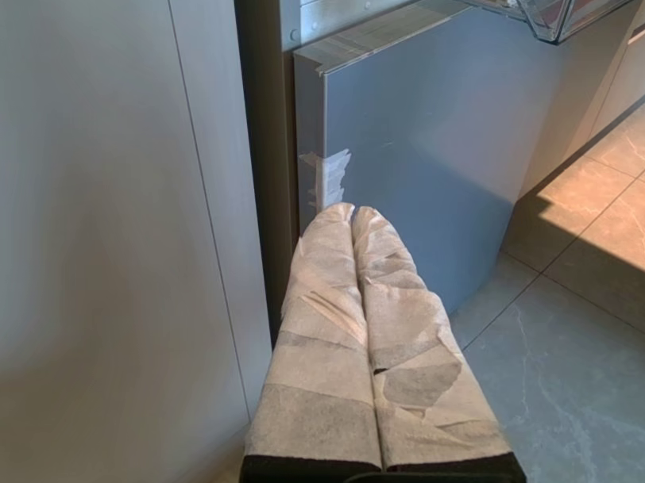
Operator: Report the depth value at the fridge near [424, 158]. (Unit: mm) Format: JSON
Robot: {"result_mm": 717}
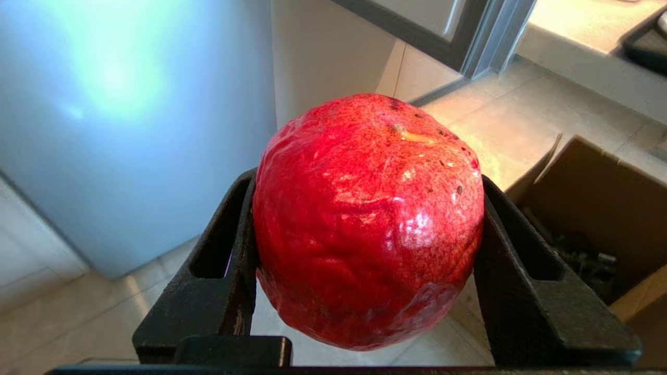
Operator: Report the depth value at the pale blue fridge near [130, 103]. (Unit: mm) Format: JSON
Robot: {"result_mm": 703}
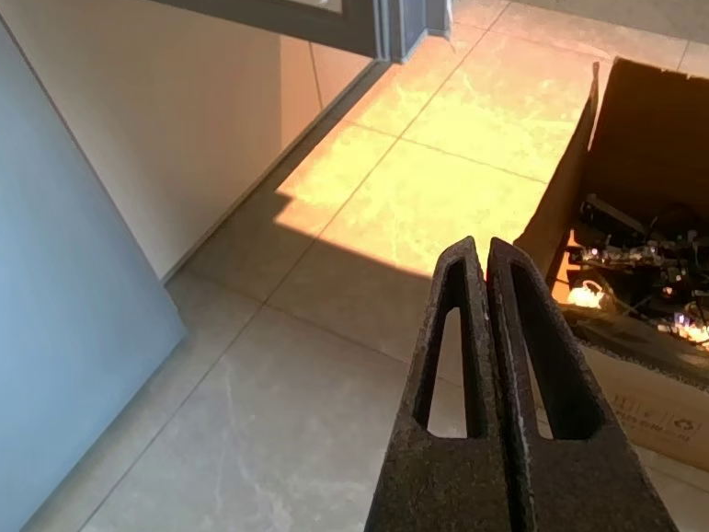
Operator: Report the depth value at point [320, 491]. (Unit: mm) Format: JSON
Robot: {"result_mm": 1002}
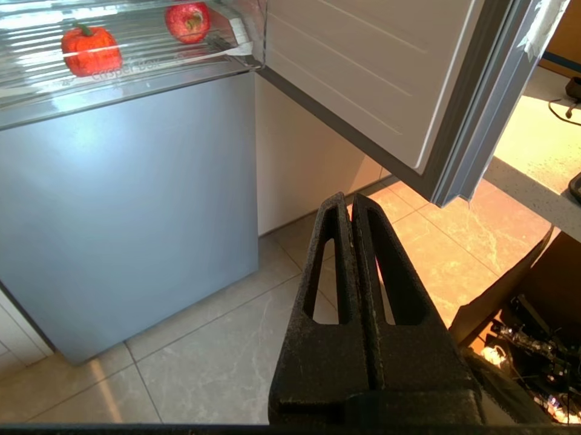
Operator: Report the depth value at the floor tiles near [219, 363]. (Unit: mm) Format: JSON
Robot: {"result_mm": 1142}
